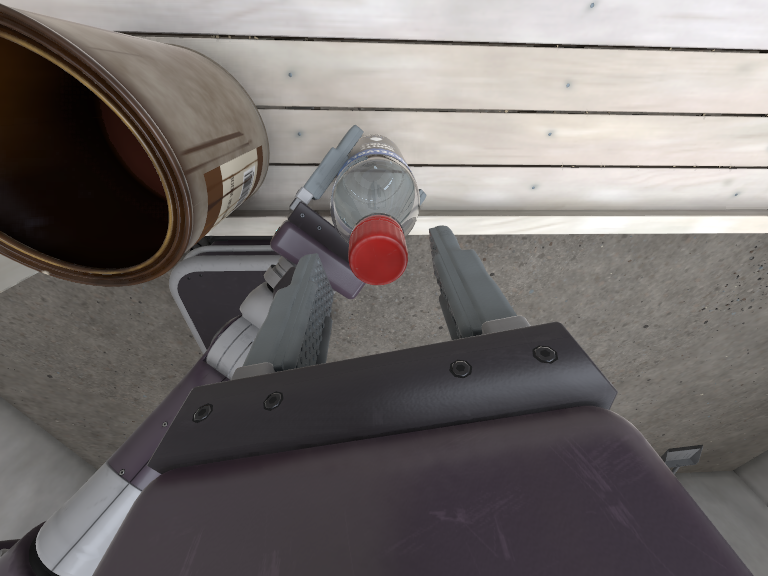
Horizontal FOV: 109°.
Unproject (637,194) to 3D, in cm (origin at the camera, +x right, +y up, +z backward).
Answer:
(35.9, 13.2, -39.3)

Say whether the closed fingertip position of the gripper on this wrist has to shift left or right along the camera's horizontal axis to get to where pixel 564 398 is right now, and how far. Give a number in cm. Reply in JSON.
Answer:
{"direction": "right", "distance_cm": 3.6}

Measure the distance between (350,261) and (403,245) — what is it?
30 millimetres

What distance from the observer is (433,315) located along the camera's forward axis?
1172 millimetres

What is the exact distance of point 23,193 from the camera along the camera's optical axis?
0.225 m

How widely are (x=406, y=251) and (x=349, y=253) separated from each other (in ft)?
0.103

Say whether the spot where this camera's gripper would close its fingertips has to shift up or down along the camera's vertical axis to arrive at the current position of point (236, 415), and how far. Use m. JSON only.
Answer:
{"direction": "down", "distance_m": 0.043}

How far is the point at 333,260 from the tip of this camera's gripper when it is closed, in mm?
117

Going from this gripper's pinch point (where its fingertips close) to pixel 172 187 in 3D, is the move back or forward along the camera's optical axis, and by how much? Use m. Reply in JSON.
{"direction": "forward", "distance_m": 0.028}

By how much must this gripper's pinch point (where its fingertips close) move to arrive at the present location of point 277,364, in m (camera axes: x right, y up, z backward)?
(-0.030, -0.038, 0.065)

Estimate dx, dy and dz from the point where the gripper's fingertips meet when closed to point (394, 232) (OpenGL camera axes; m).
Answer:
(0.009, 0.016, 0.001)

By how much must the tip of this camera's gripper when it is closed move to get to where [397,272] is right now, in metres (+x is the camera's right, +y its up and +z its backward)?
(0.011, -0.005, -0.006)

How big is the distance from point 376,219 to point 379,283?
0.037 m

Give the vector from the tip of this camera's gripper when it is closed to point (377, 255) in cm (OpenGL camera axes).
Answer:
(0.0, 0.4, 0.1)

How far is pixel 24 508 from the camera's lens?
1.432m

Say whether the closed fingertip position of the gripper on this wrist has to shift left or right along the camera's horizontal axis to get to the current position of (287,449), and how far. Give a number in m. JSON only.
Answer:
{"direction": "left", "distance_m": 0.016}

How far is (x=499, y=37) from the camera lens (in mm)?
289

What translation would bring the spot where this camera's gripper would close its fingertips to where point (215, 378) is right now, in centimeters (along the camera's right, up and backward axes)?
(-14.9, -9.6, -9.8)

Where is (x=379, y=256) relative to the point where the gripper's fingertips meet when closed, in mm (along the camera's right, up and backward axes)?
(1, 3, 1)

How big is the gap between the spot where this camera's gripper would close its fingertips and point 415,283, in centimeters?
92.9
